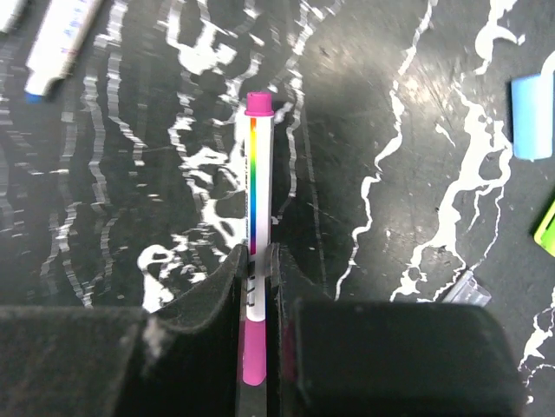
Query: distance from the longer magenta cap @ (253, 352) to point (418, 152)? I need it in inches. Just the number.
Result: 4.7
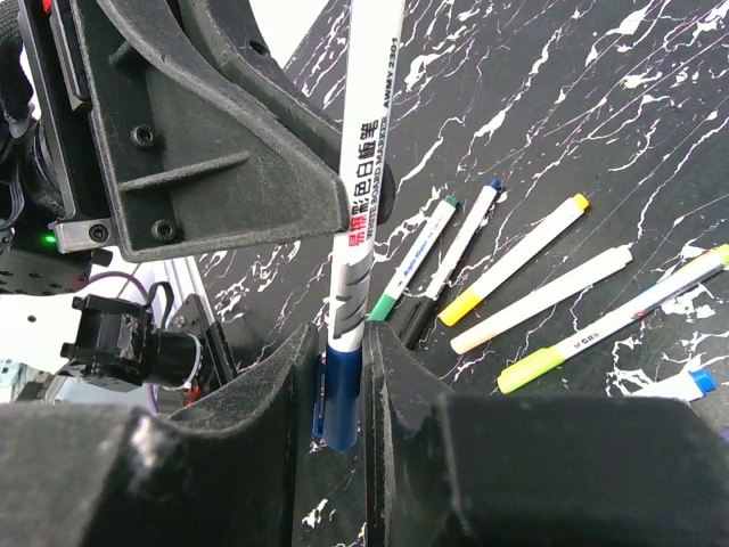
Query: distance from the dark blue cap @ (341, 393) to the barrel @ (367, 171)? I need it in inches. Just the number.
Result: 2.6
